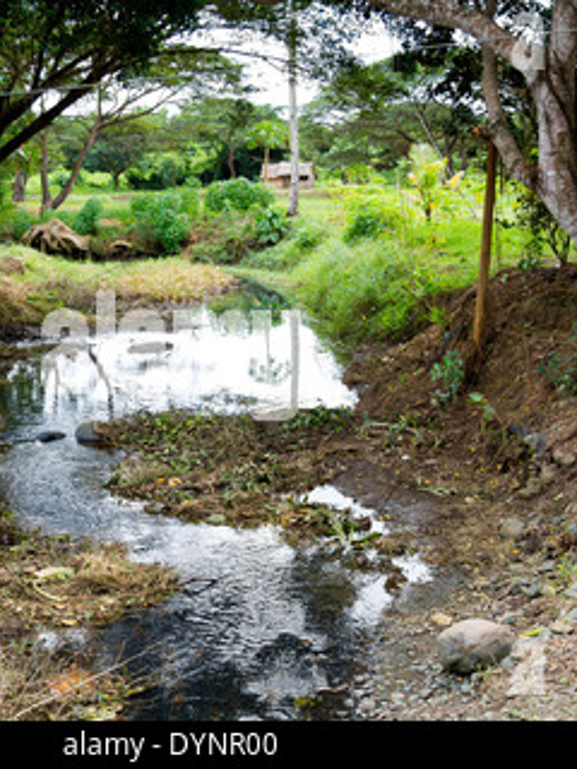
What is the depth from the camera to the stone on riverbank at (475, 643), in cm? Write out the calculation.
Edges: (437, 646), (513, 646)
Actual size across the line of sight ≈ 37.6 cm
Apparent size = 513 - 437 = 76 px
Focal length ≈ 860 px
Depth = focal length * actual size / apparent size = 860 * 37.6 / 76 = 425.5 cm
